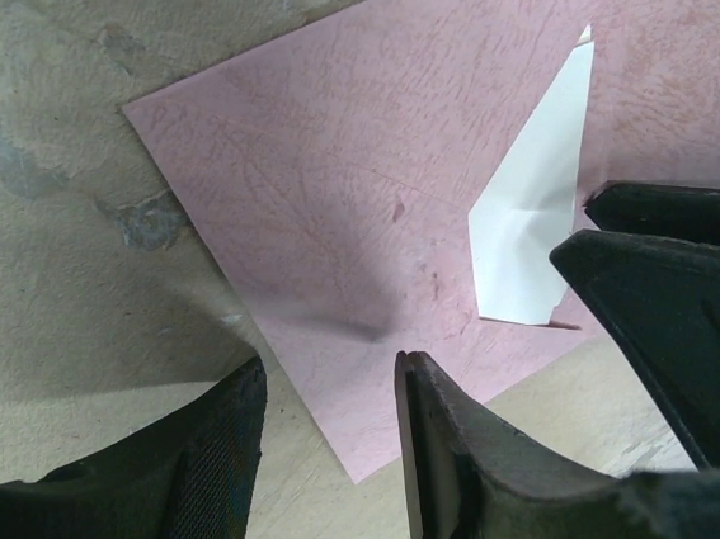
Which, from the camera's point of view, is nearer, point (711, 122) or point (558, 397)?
point (711, 122)

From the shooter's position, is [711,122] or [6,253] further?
[711,122]

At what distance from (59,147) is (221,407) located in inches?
2.13

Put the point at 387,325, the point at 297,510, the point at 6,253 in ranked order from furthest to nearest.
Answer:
the point at 297,510, the point at 387,325, the point at 6,253

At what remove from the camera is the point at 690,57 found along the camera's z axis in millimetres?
146

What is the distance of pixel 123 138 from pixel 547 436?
0.26m

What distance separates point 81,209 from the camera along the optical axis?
102 millimetres

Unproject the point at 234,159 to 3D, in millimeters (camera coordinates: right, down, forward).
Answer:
(-25, -22, 108)

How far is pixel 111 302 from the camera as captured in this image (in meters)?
0.12

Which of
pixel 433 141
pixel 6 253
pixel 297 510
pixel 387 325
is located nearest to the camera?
pixel 6 253

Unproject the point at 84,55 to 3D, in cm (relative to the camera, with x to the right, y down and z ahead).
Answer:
(-4.4, -3.4, 8.6)

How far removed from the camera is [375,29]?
0.10 m

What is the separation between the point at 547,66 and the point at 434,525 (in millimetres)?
101

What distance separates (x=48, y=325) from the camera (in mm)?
114

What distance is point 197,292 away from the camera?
0.12 m

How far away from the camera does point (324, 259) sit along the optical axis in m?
0.13

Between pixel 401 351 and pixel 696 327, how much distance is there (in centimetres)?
7.4

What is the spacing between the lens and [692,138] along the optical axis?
169 mm

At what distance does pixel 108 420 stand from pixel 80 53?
9.1cm

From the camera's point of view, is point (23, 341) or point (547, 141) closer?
point (23, 341)

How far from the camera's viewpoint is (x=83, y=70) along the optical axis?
8.7 centimetres

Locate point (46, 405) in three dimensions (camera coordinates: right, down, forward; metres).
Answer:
(-0.073, 0.032, 0.127)

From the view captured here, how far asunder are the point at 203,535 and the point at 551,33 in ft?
0.40
